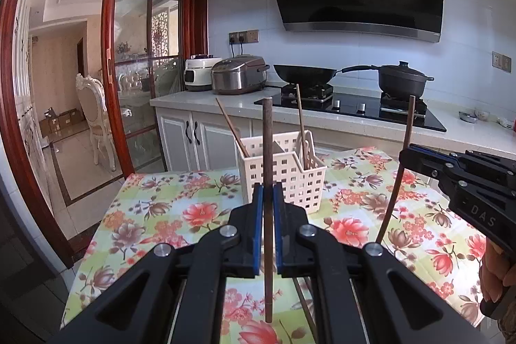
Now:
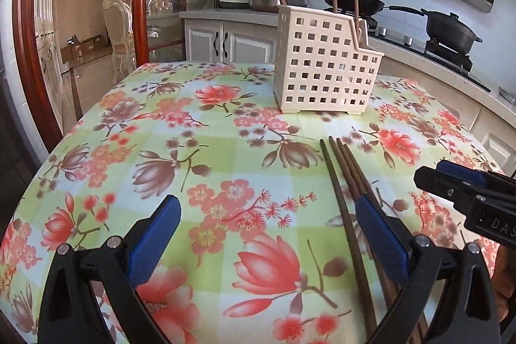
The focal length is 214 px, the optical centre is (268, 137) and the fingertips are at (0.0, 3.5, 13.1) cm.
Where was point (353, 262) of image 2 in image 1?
[310, 329]
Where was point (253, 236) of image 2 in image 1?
[246, 322]
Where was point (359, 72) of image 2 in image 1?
[308, 186]
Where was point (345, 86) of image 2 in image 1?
[299, 198]
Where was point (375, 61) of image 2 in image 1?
[320, 174]
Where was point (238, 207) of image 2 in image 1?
[233, 307]
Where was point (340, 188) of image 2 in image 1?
[298, 284]
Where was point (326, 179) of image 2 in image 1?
[289, 278]
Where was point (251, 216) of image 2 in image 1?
[242, 311]
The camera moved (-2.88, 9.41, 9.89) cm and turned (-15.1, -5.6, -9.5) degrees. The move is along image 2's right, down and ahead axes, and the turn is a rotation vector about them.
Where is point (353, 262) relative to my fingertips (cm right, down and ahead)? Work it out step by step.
Match in image 1: (310, 329)
Lens distortion: too large to triangulate
Depth: about 13.5 cm
Right of the camera: about 6.6 cm
Down from the camera: about 9.7 cm
From the fingertips = (right, down, depth) - fingertips = (6.6, 9.7, 13.5) - (0.0, 3.5, 13.1) = (6.6, 6.2, 0.4) cm
If I closed now, would that point be between the fingertips? no
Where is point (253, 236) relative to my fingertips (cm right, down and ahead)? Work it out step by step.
Match in image 1: (246, 322)
Lens distortion: too large to triangulate
Depth: about 15.2 cm
Right of the camera: about -1.1 cm
Down from the camera: about 7.7 cm
From the fingertips = (right, down, depth) - fingertips = (-1.1, 7.7, 15.2) - (0.0, 3.5, 13.1) = (-1.1, 4.2, 2.1) cm
If I closed now, would that point be between the fingertips? no
